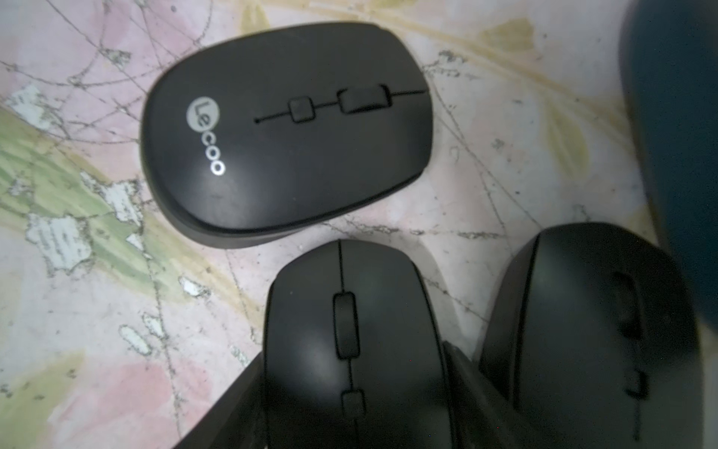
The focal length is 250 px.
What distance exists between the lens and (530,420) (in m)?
0.069

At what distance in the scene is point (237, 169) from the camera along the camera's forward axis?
6.9cm

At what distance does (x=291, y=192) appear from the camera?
7.2cm

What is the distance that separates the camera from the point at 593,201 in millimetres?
96

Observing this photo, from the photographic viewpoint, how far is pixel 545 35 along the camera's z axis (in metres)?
0.096

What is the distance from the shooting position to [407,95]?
3.14 inches

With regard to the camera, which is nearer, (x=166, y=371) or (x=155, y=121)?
(x=155, y=121)

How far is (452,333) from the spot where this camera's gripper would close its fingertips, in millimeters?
38

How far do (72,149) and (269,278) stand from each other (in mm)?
94

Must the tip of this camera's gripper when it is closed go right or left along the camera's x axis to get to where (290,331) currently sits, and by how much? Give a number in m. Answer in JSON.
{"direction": "left", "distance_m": 0.021}

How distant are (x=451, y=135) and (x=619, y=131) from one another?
6.4 cm

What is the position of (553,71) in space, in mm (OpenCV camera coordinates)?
(76, -53, 96)

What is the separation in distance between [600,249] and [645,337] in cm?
2.5

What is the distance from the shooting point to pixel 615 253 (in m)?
0.079

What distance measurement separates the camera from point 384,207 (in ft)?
0.321

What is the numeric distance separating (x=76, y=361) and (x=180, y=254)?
0.059m

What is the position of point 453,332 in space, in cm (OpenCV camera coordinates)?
(3.8, 4.0, 9.7)

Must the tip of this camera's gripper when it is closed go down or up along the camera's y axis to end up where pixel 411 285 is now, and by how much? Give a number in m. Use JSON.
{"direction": "up", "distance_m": 0.030}

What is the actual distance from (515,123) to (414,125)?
1.82 inches

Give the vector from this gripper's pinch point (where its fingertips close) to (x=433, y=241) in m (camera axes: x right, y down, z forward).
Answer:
(0.030, -0.043, 0.002)

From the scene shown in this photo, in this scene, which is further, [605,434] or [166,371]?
[166,371]

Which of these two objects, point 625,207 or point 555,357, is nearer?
point 555,357

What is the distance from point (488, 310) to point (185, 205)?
0.109 meters

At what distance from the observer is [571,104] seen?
96mm

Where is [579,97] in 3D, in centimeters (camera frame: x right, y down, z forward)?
(8.6, -4.4, 9.6)
